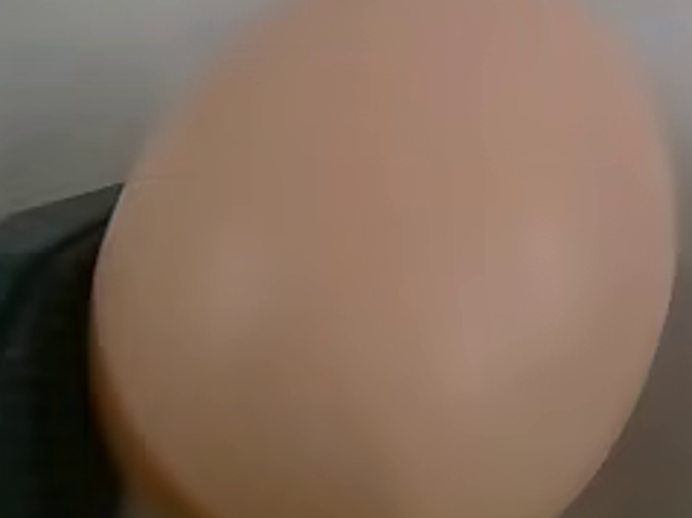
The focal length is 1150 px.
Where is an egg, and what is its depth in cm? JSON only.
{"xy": [388, 307], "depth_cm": 7.2}
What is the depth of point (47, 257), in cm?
7.3
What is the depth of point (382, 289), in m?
0.07
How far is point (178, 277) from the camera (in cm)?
7.5
